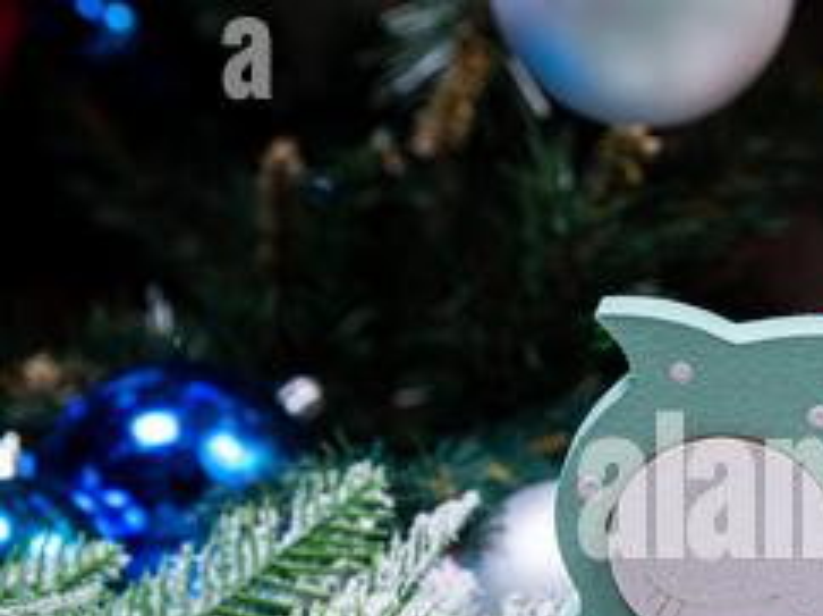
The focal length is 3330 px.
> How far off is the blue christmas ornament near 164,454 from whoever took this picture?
89.6 cm
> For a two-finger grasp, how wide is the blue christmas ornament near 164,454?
6.7 cm
